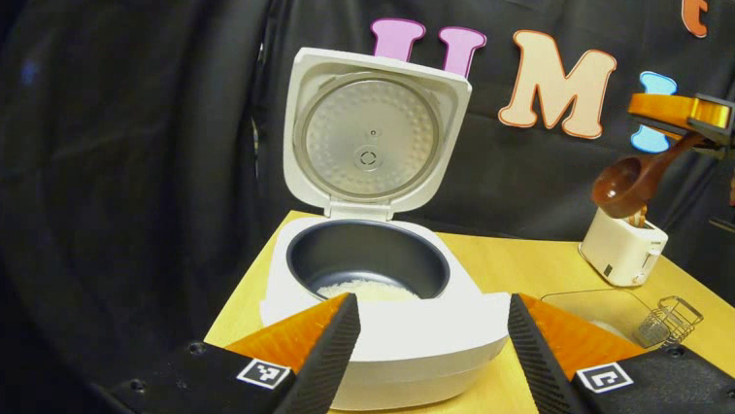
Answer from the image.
Who's closer to the camera, the point at (538, 358) or the point at (198, 268)?
A) the point at (198, 268)
B) the point at (538, 358)
Answer:
B
If I'm looking through this camera, how far away is the point at (512, 217)?
A) 81 cm
B) 175 cm
Answer:
A
Camera-to-point at (413, 58) range?
A) 69 cm
B) 45 cm
Answer:
A
Please estimate how far the point at (465, 240) lies from the point at (538, 358).
A) 65 cm
B) 133 cm
Answer:
A
So how much further back is the point at (465, 240) than the point at (432, 245), then?
A) 32 cm
B) 17 cm
Answer:
A
Range to the point at (478, 381)?
A) 19 cm
B) 54 cm
C) 32 cm
D) 11 cm
Answer:
C
